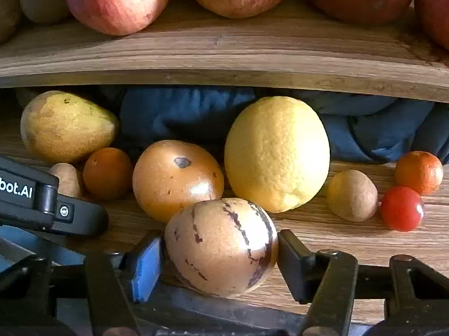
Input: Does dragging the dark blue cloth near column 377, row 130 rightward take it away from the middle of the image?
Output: yes
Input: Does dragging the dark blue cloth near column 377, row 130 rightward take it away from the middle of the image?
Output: yes
